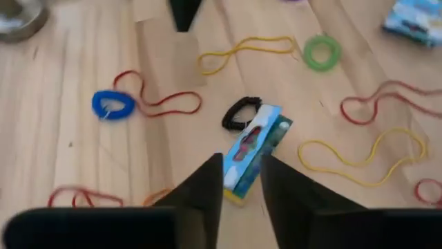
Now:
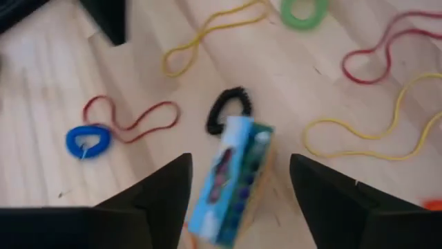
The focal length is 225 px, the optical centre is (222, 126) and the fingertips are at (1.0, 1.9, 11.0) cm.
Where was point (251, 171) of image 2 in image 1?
[271, 146]
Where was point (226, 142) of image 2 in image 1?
[256, 121]
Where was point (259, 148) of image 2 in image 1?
[280, 132]
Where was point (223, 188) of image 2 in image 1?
[247, 152]
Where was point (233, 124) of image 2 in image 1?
[266, 110]
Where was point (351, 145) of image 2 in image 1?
[334, 166]
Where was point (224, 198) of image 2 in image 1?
[247, 159]
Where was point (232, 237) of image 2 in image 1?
[245, 190]
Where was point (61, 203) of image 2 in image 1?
[69, 153]
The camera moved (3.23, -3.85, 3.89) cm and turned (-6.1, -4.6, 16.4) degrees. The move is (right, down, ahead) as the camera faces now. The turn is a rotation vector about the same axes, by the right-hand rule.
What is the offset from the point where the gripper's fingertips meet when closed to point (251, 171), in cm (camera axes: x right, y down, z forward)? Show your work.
Same point in image 1: (271, 146)
Lens distortion: small
Corrected for the turn = (271, 146) rotated by (6.1, 4.6, -16.4) degrees = (290, 105)
Parallax in y = 105 - 171 = -66 px
Pixels from centre = 105 - 126 = -21 px
Depth = (focal length · move down - pixels from centre · move ahead) / parallax = (225 · (-3.85) - (-21) · 3.89) / (-66) = (-866.25 - (-81.69)) / (-66) = -784.56 / (-66) = 11.9 cm
Right of the camera = (x - centre x) · depth / focal length = (251 - 222) · 11.9 / 225 = 1.5 cm
Down from the camera = (y - centre y) · depth / focal length = (171 - 126) · 11.9 / 225 = 2.4 cm
Offset = (right, down, depth) - fingertips = (1.5, 2.4, 11.9) - (1.0, 1.9, 11.0) = (0.5, 0.5, 0.9) cm
Between the fingers? maybe
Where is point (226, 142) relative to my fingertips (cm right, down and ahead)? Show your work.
Same point in image 1: (256, 121)
Lens distortion: small
Corrected for the turn = (256, 121) rotated by (6.1, 4.6, -16.4) degrees = (269, 85)
Parallax in y = 85 - 142 = -57 px
Pixels from centre = 85 - 126 = -41 px
Depth = (focal length · move down - pixels from centre · move ahead) / parallax = (225 · (-3.85) - (-41) · 3.89) / (-57) = (-866.25 - (-159.49)) / (-57) = -706.76 / (-57) = 12.4 cm
Right of the camera = (x - centre x) · depth / focal length = (226 - 222) · 12.4 / 225 = 0.2 cm
Down from the camera = (y - centre y) · depth / focal length = (142 - 126) · 12.4 / 225 = 0.9 cm
Offset = (right, down, depth) - fingertips = (0.2, 0.9, 12.4) - (1.0, 1.9, 11.0) = (-0.8, -1.0, 1.4) cm
Between the fingers? no
